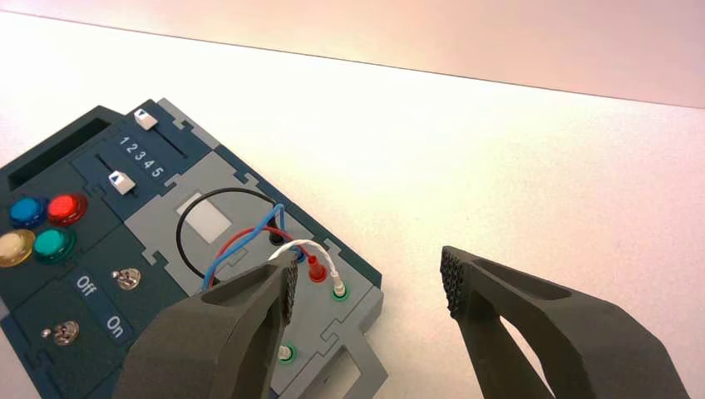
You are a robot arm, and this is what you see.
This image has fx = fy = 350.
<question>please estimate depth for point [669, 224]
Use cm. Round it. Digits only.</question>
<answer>32</answer>
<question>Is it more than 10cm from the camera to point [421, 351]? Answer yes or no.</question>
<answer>yes</answer>
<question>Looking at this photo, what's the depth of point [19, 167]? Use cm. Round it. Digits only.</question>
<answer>34</answer>
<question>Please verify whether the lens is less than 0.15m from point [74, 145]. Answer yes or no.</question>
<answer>no</answer>
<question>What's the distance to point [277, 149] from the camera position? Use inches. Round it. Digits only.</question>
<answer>15</answer>
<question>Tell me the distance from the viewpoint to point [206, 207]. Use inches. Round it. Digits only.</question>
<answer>12</answer>
